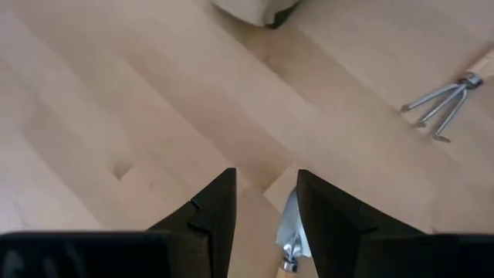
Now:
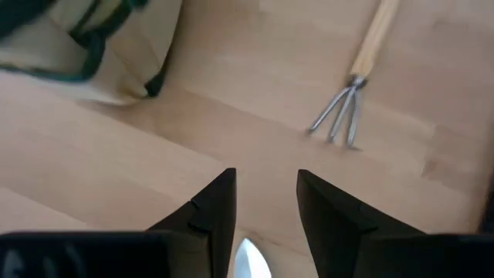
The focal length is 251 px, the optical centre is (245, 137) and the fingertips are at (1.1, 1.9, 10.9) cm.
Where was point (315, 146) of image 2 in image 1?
[402, 127]
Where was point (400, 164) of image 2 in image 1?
[478, 169]
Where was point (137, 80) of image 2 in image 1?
[275, 5]
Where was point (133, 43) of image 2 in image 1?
out of view
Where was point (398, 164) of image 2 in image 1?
[475, 169]
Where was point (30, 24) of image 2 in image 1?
out of view
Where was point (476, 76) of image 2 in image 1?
out of view
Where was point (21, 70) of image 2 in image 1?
out of view
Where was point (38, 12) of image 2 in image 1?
out of view
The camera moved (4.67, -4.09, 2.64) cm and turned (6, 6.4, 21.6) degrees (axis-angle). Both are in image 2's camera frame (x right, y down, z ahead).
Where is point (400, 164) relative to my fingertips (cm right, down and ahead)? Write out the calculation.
Match in image 1: (478, 169)
Lens distortion: small
With the camera's turn undone = (478, 169) rotated by (-6, -6.4, -21.6) degrees = (432, 115)
Parallax in y = 115 - 164 = -49 px
Pixels from centre = 115 - 137 = -22 px
Depth = (focal length * move down - pixels from centre * move ahead) / parallax = (251 * (-4.09) - (-22) * 2.64) / (-49) = (-1026.59 - (-58.08)) / (-49) = -968.51 / (-49) = 19.8 cm
Right of the camera ~ 12.4 cm
Down from the camera ~ 2.1 cm
From the fingertips = (right, down, depth) - fingertips = (12.4, 2.1, 19.8) - (1.1, 1.9, 10.9) = (11.3, 0.2, 8.9) cm
If I closed now, would that point be between the fingertips? no
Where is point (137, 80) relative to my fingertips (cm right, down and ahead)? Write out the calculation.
Match in image 1: (275, 5)
Lens distortion: small
With the camera's turn undone = (275, 5) rotated by (-6, -6.4, -21.6) degrees = (203, 39)
Parallax in x = 203 - 137 = 66 px
Pixels from centre = 203 - 245 = -42 px
Depth = (focal length * move right - pixels from centre * move ahead) / parallax = (251 * 4.67 - (-42) * 2.64) / 66 = (1172.17 - (-110.88)) / 66 = 1283.05 / 66 = 19.4 cm
Right of the camera ~ -8.5 cm
Down from the camera ~ -4.4 cm
From the fingertips = (right, down, depth) - fingertips = (-8.5, -4.4, 19.4) - (1.1, 1.9, 10.9) = (-9.6, -6.3, 8.5) cm
If I closed now, would that point be between the fingertips? no
